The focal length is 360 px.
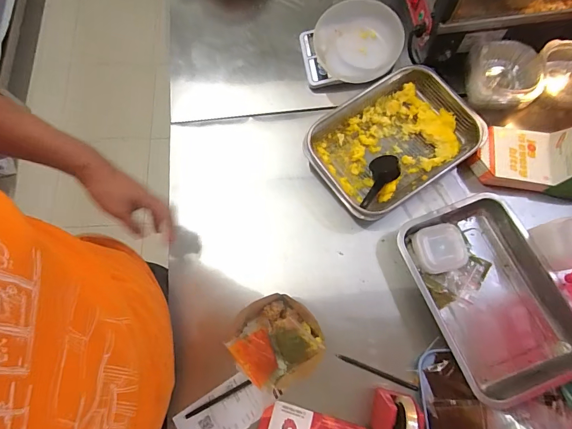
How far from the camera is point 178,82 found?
801 mm

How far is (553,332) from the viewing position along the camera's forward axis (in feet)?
1.943

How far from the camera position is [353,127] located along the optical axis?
716 millimetres

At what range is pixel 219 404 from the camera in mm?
594

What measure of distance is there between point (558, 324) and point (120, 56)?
2404 millimetres

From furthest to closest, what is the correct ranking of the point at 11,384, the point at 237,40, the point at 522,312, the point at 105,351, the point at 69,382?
the point at 237,40
the point at 522,312
the point at 105,351
the point at 69,382
the point at 11,384

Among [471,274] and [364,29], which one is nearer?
[471,274]

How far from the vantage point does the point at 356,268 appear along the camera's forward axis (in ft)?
2.144

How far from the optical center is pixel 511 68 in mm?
717

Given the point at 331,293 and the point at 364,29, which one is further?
the point at 364,29

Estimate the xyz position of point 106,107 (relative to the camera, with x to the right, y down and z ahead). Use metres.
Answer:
(-1.088, -0.644, 2.167)

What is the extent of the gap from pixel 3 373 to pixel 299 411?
49.1 cm

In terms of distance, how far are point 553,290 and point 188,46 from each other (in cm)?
85.0

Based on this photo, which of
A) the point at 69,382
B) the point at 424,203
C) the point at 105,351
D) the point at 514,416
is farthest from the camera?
the point at 424,203

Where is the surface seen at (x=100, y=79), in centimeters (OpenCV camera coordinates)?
(-111.5, -80.8, 215.3)

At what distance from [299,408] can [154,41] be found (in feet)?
7.068

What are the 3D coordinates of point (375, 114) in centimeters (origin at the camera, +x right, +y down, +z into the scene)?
(18.0, -20.3, 72.3)

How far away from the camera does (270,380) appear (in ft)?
1.749

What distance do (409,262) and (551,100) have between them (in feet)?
1.476

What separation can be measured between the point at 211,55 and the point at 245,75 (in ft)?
0.279

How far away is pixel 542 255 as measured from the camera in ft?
2.016

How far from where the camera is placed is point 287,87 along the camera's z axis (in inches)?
30.96

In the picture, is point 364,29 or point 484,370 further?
point 364,29
